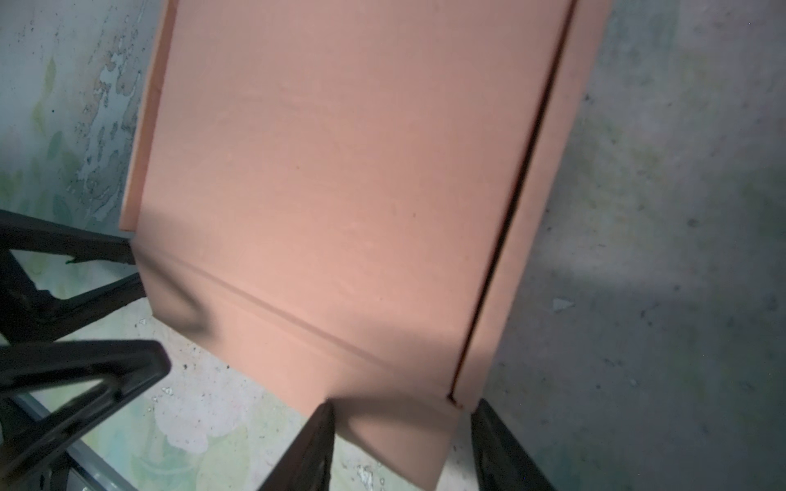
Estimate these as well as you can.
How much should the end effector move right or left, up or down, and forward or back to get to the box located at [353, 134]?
It's 1.2 centimeters to the left, 8.1 centimeters up and 2.6 centimeters forward.
